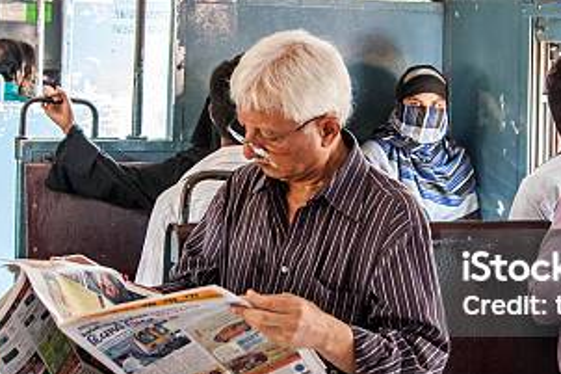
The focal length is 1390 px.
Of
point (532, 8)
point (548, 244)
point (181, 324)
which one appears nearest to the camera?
point (181, 324)

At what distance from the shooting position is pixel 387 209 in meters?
2.63

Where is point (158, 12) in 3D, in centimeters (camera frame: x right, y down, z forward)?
(-82, -118, 939)

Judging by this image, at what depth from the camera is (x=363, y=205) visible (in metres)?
2.64

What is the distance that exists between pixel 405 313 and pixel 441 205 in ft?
9.99

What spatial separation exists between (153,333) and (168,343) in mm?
38

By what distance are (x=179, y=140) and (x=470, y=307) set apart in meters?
2.15

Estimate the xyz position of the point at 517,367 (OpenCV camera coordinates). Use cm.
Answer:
(61, 46, 355)

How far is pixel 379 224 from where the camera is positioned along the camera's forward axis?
2.61 m

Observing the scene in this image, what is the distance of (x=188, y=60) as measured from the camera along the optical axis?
5.48 m

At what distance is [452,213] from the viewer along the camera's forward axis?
5.58 metres

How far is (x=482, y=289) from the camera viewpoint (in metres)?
3.48

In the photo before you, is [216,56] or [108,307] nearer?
[108,307]

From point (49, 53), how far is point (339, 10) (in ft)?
33.8

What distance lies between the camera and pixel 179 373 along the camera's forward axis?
8.34ft

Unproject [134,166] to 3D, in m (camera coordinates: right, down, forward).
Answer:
(-0.48, -0.07, 4.65)

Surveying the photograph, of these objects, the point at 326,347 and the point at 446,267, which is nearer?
the point at 326,347

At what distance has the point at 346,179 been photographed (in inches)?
105

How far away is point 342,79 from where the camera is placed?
275 centimetres

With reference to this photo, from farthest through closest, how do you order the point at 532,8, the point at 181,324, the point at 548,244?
the point at 532,8 → the point at 548,244 → the point at 181,324

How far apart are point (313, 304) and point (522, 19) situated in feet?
10.3

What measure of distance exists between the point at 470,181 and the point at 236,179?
9.55 ft
